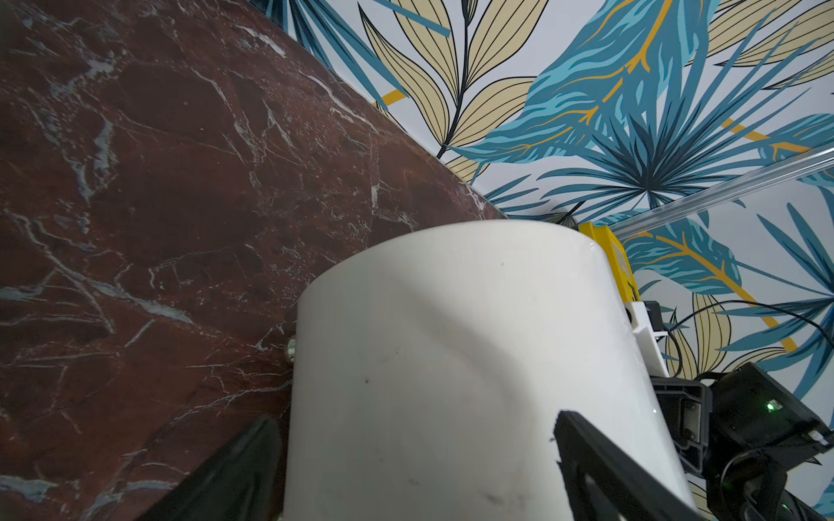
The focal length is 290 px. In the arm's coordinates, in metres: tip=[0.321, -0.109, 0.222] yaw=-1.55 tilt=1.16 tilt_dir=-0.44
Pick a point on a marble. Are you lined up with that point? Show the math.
Marble: at (201, 170)
Going straight down, the gripper lands at: (302, 425)
Error right in the picture: about -0.071 m
Error up in the picture: about 0.194 m
Picture right, in the arm's axes = (cos(yaw), sin(yaw)) = (cos(-1.55), sin(-1.55)) = (0.021, -1.000)
Picture up, in the arm's axes = (-sin(yaw), cos(yaw)) = (1.000, 0.021)
Move = error right * picture right + error up * picture up = -0.071 * (0.021, -1.000) + 0.194 * (1.000, 0.021) = (0.193, 0.075) m
Target = tip + move = (0.321, -0.109) + (0.193, 0.075) = (0.514, -0.034) m
Distance to move = sqrt(0.193^2 + 0.075^2) = 0.207 m
Lined up (within 0.02 m)? 0.207 >= 0.02, so no
